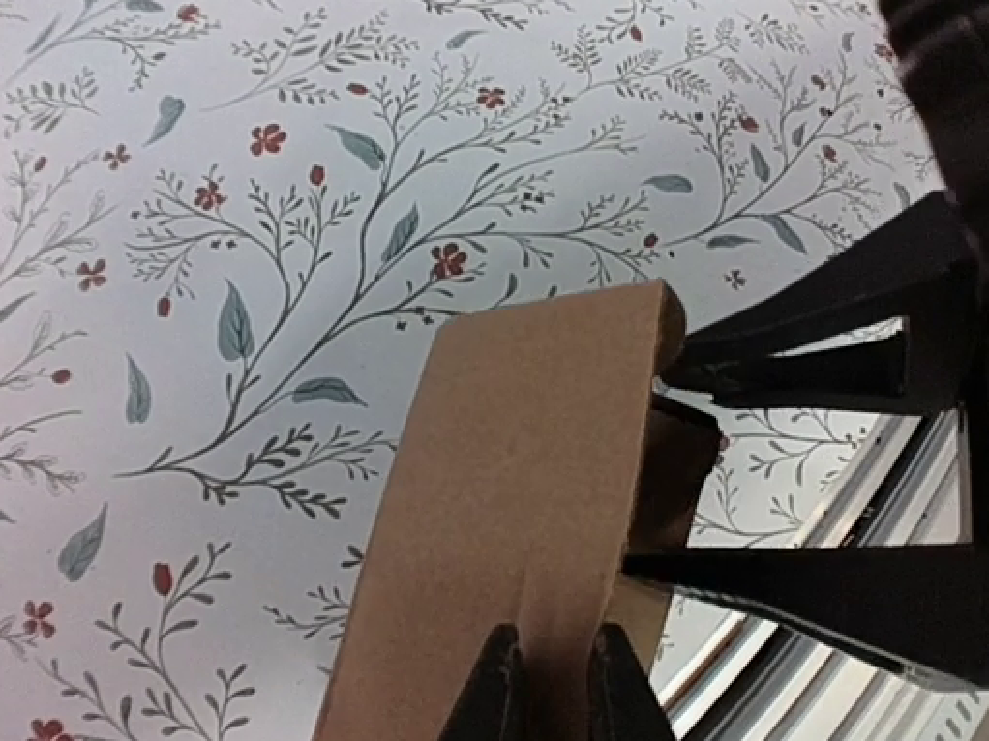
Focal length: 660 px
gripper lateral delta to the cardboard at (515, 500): 0.7 cm to the left.
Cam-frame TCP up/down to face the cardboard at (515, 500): Up.
